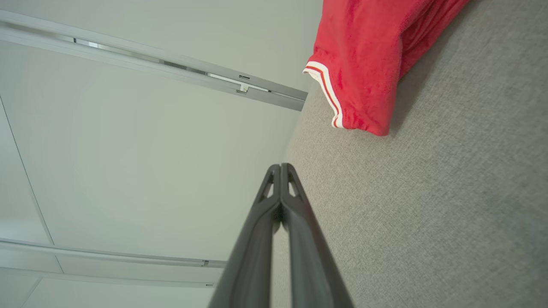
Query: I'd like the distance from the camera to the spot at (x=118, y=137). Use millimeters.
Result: 582 mm from the camera.
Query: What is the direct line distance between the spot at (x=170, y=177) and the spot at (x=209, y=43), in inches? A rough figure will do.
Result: They're about 17 in apart.
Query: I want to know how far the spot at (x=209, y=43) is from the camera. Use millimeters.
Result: About 506 mm from the camera.
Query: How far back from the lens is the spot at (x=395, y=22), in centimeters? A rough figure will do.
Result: About 14 cm from the camera.
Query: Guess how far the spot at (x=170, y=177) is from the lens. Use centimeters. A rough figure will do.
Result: Roughly 68 cm from the viewpoint.
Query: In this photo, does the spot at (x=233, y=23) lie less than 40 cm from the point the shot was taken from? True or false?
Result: False.
